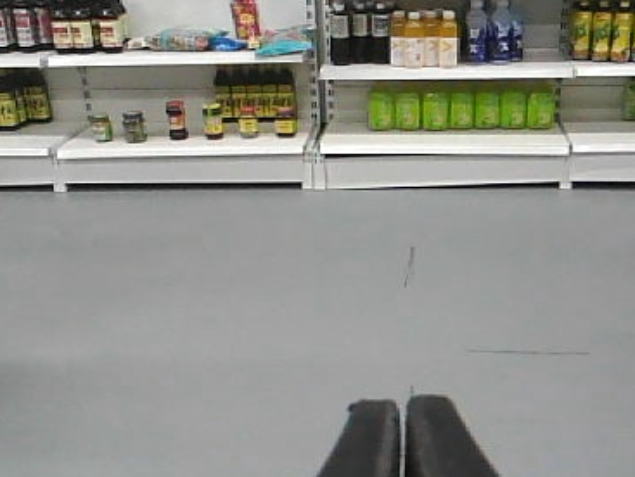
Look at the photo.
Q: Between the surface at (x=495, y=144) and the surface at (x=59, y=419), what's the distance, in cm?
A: I get 184.9 centimetres.
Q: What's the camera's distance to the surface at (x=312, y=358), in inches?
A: Around 80.4 inches.
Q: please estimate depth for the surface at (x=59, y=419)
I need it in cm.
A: About 187.5 centimetres.
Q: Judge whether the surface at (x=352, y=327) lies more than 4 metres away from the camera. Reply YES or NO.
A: NO
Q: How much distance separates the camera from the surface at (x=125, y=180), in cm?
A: Looks like 324.0 centimetres.
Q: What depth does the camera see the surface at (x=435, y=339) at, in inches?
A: The depth is 82.5 inches.
